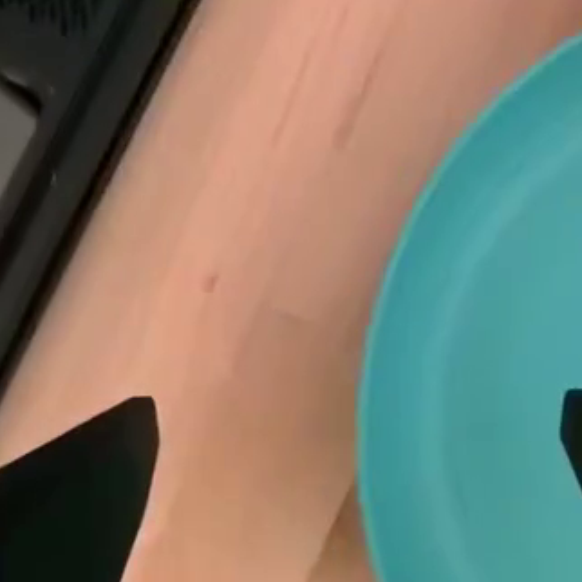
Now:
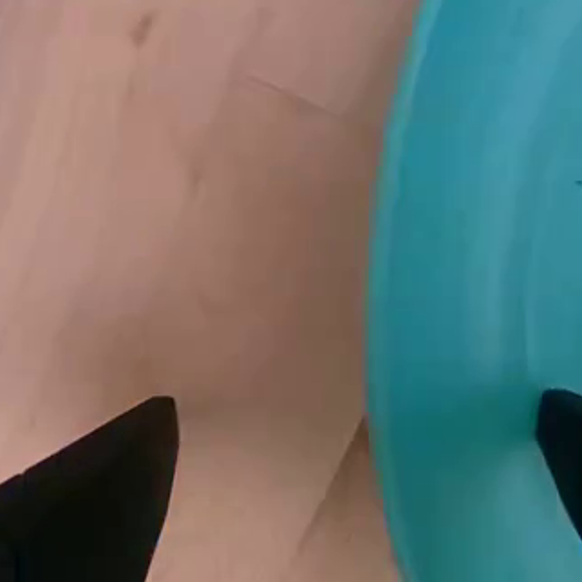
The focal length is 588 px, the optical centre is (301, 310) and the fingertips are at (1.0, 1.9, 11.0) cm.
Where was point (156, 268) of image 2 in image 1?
[209, 418]
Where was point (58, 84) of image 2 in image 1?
[164, 312]
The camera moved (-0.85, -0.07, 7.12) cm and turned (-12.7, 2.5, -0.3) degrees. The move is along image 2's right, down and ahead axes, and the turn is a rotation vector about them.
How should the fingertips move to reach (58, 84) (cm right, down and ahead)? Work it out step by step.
In image 1: (164, 312)
Lens distortion: small
Corrected for the turn = (164, 312) rotated by (12.7, -2.5, 0.3) degrees = (133, 178)
Disparity in y = 178 − 84 = 94 px
Pixels from centre = 178 − 310 = -132 px
Depth = (focal length × move down − pixels from centre × move ahead) ÷ disparity = (588 × (-0.07) − (-132) × 7.12) ÷ 94 = (-41.16 − (-939.84)) ÷ 94 = 898.68 ÷ 94 = 9.6 cm
Right of the camera = (x − centre x) × depth ÷ focal length = (58 − 301) × 9.6 ÷ 588 = -4.0 cm
Down from the camera = (y − centre y) × depth ÷ focal length = (84 − 310) × 9.6 ÷ 588 = -3.7 cm
Offset = (right, down, depth) − fingertips = (-4.0, -3.7, 9.6) − (1.0, 1.9, 11.0) = (-5.0, -5.6, -1.4) cm
If I closed now, would that point be between the fingertips? no
